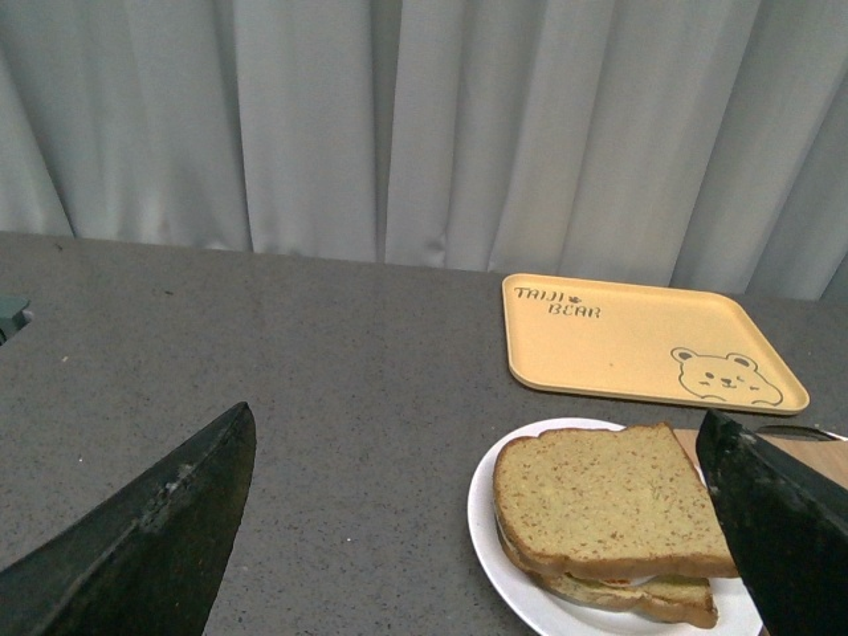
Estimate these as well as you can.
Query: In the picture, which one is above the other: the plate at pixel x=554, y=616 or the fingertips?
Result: the fingertips
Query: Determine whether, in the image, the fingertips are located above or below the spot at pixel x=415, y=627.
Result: above
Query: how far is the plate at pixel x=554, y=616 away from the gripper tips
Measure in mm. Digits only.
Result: 280
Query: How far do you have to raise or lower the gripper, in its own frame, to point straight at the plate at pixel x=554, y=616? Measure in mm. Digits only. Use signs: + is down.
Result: 248
